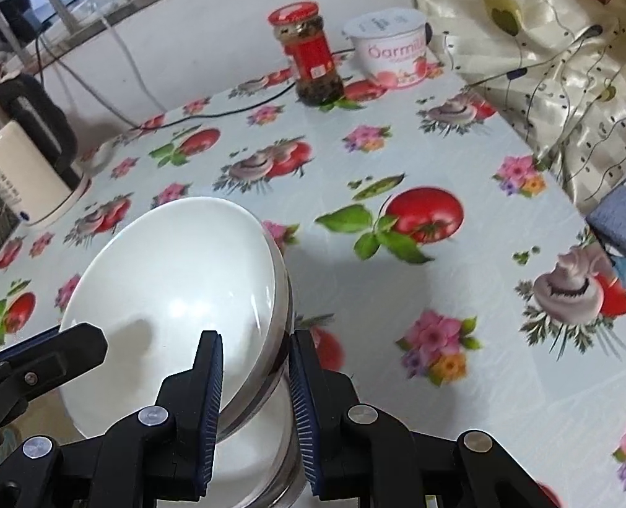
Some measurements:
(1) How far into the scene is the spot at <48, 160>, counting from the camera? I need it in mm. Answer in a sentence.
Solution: The range from the camera to the spot at <48, 160> is 476 mm.
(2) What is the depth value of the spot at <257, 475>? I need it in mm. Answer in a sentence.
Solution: The spot at <257, 475> appears at a camera distance of 152 mm.
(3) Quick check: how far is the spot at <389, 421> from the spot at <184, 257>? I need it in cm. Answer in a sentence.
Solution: The real-world distance between the spot at <389, 421> and the spot at <184, 257> is approximately 12.5 cm.
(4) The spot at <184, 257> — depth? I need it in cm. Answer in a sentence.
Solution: Measured from the camera, the spot at <184, 257> is 17.1 cm away.
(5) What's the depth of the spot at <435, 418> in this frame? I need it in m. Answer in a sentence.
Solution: From where the picture was taken, the spot at <435, 418> is about 0.212 m away.
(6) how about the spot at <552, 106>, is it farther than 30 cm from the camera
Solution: Yes
